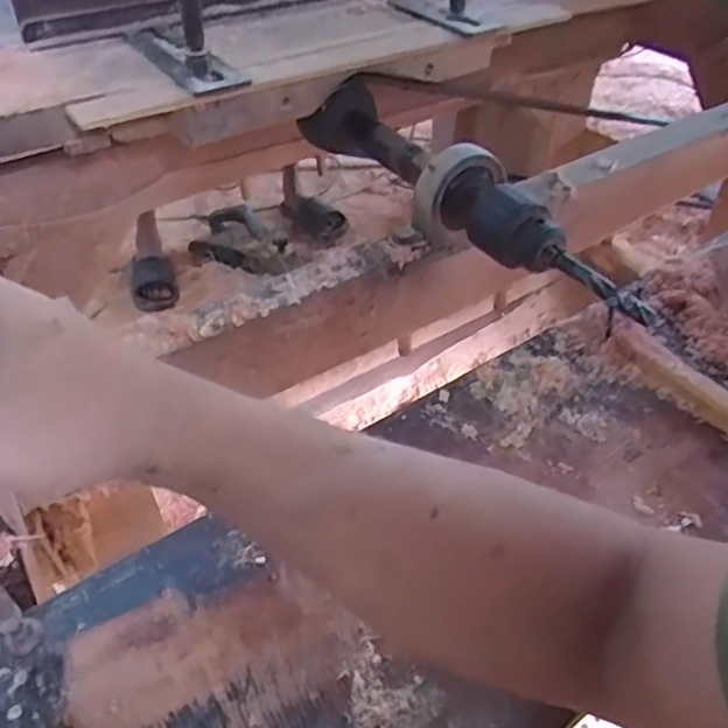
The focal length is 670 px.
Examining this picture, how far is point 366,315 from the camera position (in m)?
0.658

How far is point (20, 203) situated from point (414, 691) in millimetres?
735

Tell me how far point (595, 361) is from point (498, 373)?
0.080 m

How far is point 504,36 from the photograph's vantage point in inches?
31.79

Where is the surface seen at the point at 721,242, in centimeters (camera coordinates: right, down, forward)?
(33.6, -11.4, 62.5)

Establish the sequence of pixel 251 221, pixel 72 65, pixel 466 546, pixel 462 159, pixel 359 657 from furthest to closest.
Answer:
1. pixel 251 221
2. pixel 72 65
3. pixel 462 159
4. pixel 359 657
5. pixel 466 546

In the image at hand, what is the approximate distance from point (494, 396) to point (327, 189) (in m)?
1.665

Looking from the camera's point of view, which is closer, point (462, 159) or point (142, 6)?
point (462, 159)

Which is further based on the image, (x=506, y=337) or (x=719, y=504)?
(x=506, y=337)

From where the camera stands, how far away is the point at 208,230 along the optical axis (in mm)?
1839

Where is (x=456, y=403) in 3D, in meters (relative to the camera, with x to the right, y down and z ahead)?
(0.071, 0.030, 0.511)

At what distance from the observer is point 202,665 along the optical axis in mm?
375

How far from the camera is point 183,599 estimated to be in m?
0.404

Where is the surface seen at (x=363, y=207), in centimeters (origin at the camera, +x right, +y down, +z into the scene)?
(-0.2, -43.3, 183.5)

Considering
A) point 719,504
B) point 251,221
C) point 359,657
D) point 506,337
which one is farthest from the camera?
point 251,221

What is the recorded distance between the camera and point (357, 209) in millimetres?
1841

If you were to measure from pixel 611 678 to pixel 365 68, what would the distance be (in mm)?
630

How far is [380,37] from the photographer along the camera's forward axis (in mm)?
757

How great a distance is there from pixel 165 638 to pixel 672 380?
0.407 meters

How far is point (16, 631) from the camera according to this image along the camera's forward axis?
1.190 ft

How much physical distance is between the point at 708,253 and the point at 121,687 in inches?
22.74

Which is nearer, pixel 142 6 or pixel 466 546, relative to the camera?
pixel 466 546

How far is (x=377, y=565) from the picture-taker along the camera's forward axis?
0.948 feet
